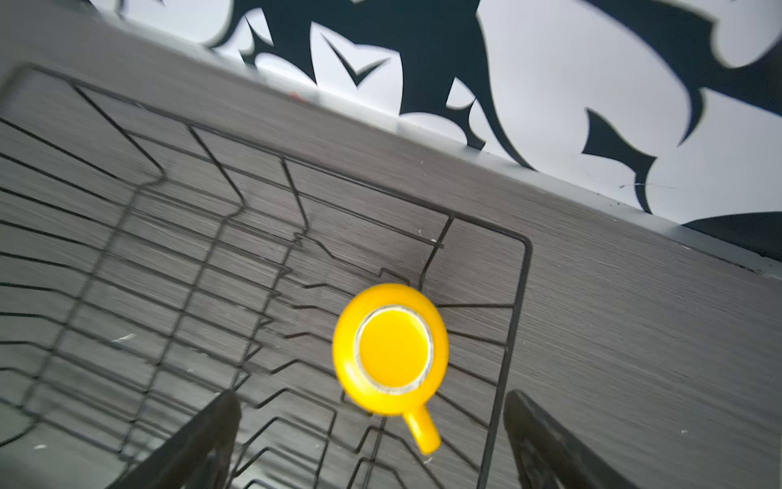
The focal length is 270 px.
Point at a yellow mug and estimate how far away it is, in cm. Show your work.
Pixel: (389, 352)
Edges: (333, 361), (445, 372)
Size in pixels = √((445 − 333)² + (372 − 361)²) = 113 px
Real size ≈ 7.3 cm
Distance from the camera = focal length × real size / size in pixels = 270 × 7.3 / 113 = 17.4 cm
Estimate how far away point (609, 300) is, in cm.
31.0
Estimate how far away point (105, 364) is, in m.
0.288
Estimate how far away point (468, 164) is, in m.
0.348
